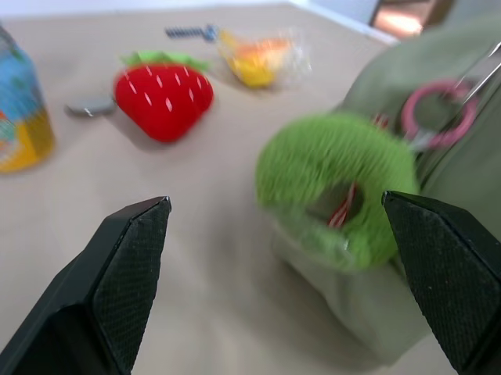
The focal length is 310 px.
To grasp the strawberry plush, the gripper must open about 7.2 cm.
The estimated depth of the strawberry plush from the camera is 25.6 cm.
